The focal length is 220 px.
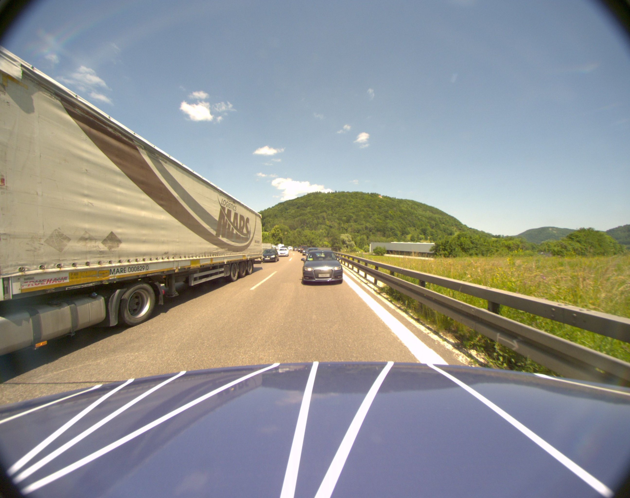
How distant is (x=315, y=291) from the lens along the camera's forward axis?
854 cm

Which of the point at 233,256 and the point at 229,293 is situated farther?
the point at 233,256

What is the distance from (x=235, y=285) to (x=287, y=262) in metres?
14.5

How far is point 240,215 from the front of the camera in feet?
37.7

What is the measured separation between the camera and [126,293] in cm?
448

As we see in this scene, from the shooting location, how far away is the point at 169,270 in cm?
573

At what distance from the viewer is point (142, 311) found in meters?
4.95

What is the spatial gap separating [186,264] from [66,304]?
2808 mm

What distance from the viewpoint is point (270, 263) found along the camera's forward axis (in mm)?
23539

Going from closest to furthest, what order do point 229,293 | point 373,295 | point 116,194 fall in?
point 116,194 < point 373,295 < point 229,293

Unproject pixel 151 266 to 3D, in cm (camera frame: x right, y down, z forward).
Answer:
(-379, 35, 508)

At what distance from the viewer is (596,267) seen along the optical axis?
11.4m

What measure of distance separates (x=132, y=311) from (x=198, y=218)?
3410 millimetres

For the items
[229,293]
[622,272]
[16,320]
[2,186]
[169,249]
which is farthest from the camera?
[622,272]

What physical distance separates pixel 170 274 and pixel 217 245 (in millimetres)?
2885

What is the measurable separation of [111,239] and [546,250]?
72811 millimetres

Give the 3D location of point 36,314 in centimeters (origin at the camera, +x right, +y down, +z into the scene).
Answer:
(-407, 91, 321)

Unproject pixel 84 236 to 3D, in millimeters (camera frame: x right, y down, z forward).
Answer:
(-3804, -250, 3625)

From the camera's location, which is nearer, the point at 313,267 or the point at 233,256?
the point at 313,267

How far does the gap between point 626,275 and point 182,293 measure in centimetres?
1782

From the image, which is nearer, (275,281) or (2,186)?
(2,186)

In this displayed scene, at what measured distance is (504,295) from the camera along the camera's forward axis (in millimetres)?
4056

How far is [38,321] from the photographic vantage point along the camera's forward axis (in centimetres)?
305
